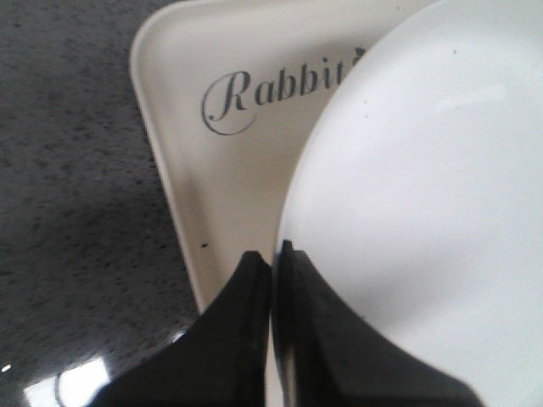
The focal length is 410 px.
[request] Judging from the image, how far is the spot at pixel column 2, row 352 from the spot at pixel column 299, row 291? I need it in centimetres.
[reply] 16
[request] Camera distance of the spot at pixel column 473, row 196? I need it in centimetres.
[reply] 17
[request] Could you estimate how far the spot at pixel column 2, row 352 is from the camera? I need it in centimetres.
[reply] 18
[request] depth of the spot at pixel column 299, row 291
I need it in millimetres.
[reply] 96
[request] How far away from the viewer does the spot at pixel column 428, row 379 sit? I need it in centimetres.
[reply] 6
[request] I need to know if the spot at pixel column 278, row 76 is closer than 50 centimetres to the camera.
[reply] yep
